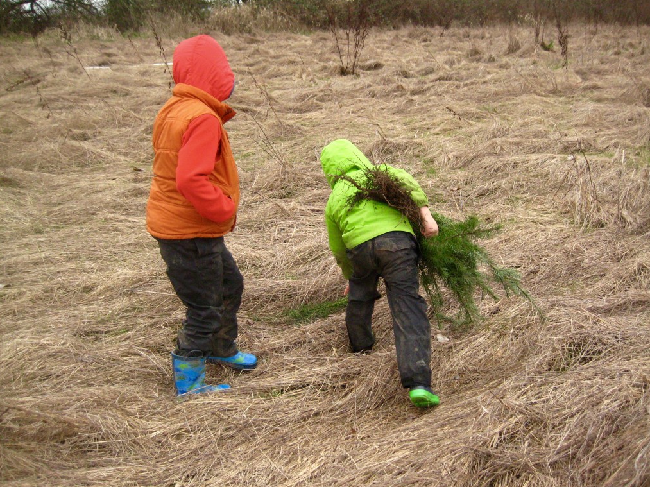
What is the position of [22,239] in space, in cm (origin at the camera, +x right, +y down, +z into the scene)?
(-246, -4, 444)

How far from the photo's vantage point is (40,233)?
4570 mm

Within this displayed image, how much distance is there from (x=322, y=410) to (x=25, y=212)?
3.78 m

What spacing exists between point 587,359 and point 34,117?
25.2 feet

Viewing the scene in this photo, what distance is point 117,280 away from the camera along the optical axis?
3.68 meters

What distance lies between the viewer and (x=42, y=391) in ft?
8.45

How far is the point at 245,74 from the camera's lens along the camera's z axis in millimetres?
10288

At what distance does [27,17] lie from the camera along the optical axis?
1573 cm

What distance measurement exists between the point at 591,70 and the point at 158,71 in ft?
25.9

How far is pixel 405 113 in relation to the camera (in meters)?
7.50

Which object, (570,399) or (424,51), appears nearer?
(570,399)

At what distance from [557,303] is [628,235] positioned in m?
1.26

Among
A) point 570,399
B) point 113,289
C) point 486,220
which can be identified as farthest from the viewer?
point 486,220

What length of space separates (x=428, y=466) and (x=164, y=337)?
1746 mm

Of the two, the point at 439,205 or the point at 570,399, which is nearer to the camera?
the point at 570,399

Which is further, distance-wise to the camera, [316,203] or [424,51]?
[424,51]

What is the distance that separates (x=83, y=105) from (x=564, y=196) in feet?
23.0

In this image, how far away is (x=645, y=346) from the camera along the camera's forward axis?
8.17 feet

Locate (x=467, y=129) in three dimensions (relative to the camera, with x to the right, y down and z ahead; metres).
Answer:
(1.68, -1.35, 6.48)

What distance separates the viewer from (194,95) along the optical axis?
2.42 m

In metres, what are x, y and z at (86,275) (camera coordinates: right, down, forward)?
(-1.65, 0.22, 3.80)

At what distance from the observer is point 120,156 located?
637 cm

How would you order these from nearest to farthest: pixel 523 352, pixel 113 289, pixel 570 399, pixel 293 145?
pixel 570 399, pixel 523 352, pixel 113 289, pixel 293 145
